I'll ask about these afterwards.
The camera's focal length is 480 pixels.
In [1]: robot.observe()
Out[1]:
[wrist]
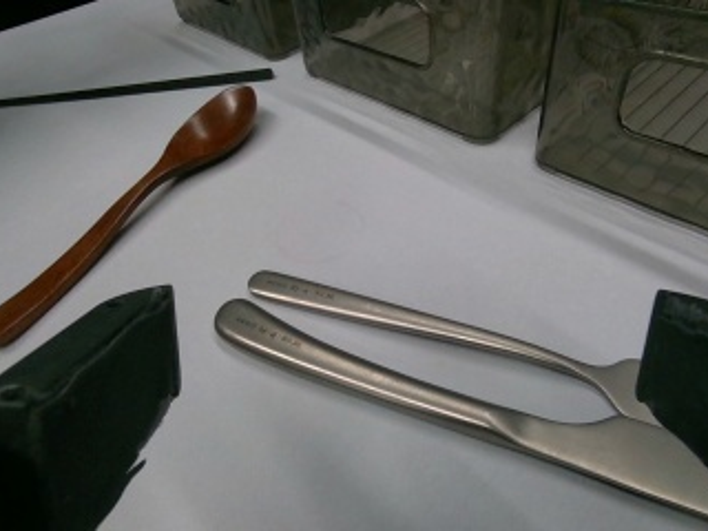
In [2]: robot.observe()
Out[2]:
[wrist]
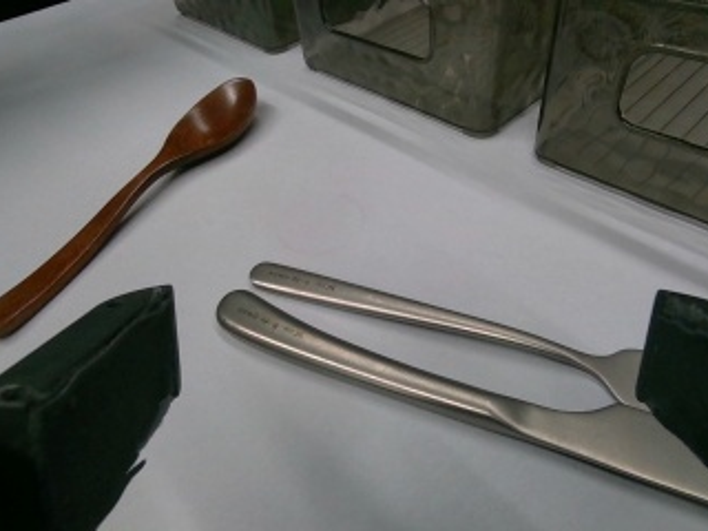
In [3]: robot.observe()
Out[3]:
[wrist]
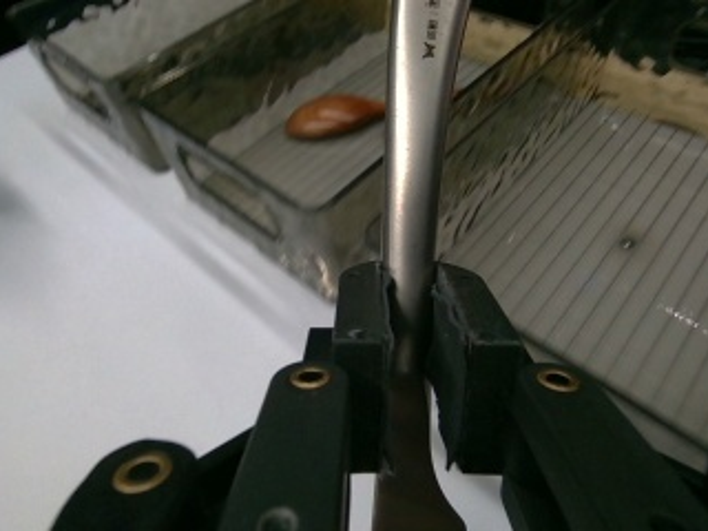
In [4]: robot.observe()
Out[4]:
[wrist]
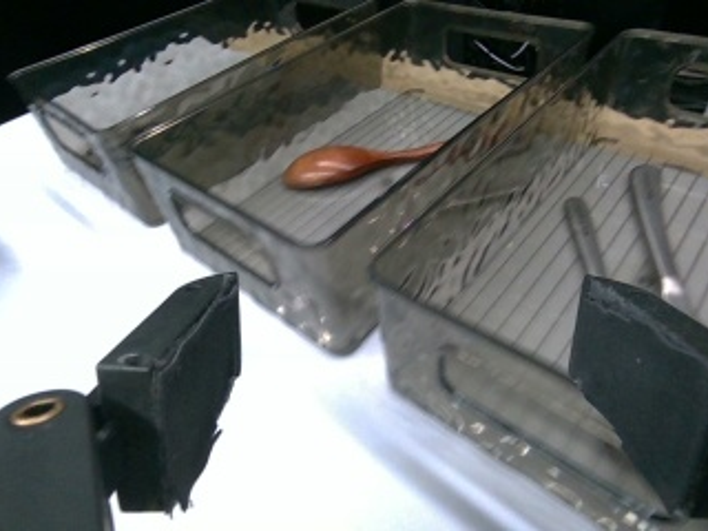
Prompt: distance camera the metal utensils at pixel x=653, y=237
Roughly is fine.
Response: 27 cm

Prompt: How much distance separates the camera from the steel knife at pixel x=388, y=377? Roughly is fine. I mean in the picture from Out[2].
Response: 16 cm

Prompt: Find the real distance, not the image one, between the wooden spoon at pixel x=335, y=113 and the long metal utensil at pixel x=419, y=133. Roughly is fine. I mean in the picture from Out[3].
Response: 27 cm

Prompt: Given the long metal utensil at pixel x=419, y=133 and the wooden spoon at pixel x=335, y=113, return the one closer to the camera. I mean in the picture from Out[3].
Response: the long metal utensil

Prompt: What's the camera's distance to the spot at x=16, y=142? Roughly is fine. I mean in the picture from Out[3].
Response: 40 cm

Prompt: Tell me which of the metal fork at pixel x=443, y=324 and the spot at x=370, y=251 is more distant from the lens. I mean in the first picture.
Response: the spot at x=370, y=251

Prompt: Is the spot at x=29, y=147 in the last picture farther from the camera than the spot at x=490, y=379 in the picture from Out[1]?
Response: yes

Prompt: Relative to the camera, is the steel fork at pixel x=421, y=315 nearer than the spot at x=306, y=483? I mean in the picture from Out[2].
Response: no

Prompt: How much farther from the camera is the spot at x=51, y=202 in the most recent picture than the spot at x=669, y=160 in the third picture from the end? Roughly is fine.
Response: 20 cm

